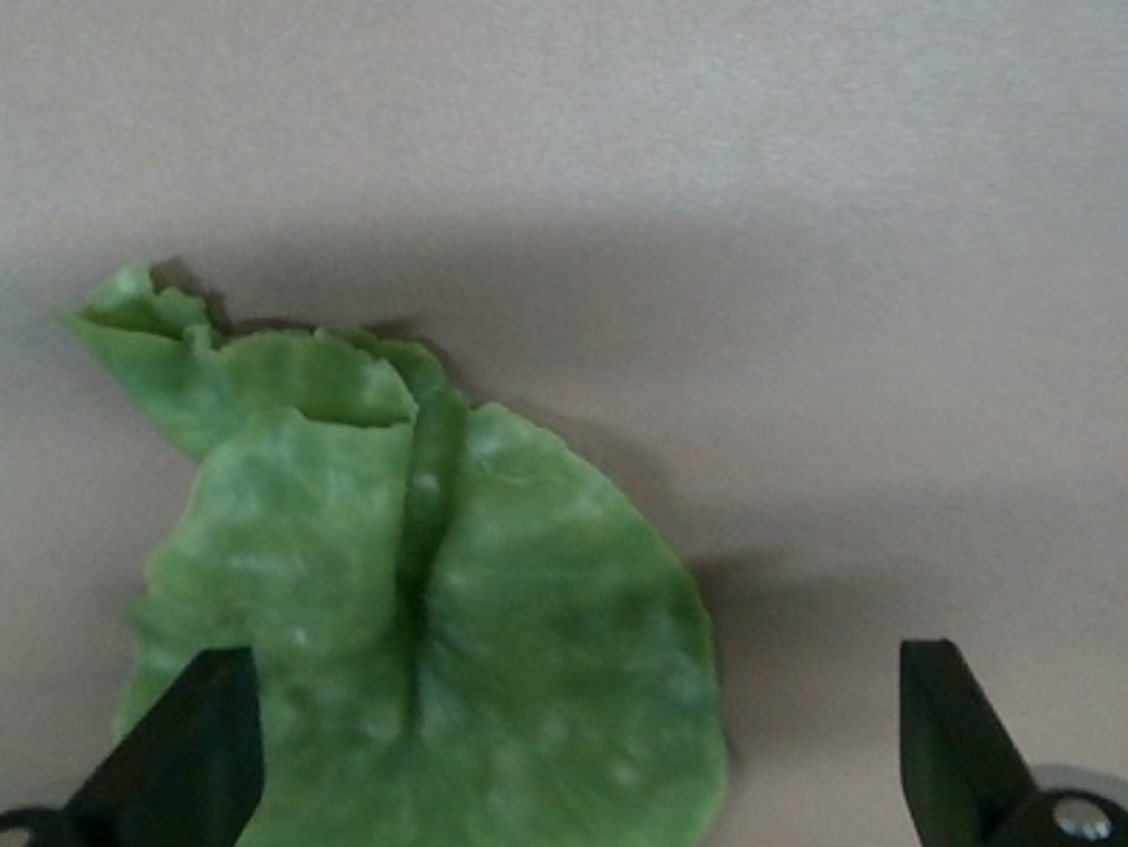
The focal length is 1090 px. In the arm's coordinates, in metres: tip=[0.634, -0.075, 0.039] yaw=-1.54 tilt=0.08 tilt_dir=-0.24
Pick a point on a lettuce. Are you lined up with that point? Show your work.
Lettuce: pixel (473, 631)
Spot straight below the gripper: (589, 581)
Error right in the picture ≈ -0.021 m
Error up in the picture ≈ -0.008 m
Picture right, in the arm's axes = (cos(yaw), sin(yaw)) = (cos(-1.54), sin(-1.54)) = (0.031, -1.000)
Picture up, in the arm's axes = (-sin(yaw), cos(yaw)) = (1.000, 0.031)
Move = error right × picture right + error up × picture up = -0.021 × (0.031, -1.000) + (-0.008) × (1.000, 0.031) = (-0.009, 0.021) m
New position = tip + move = (0.634, -0.075) + (-0.009, 0.021) = (0.625, -0.054) m
Length of the move = √((-0.009)² + 0.021²) = 0.023 m
Lined up (within 0.02 m)? 0.023 ≥ 0.02, so no
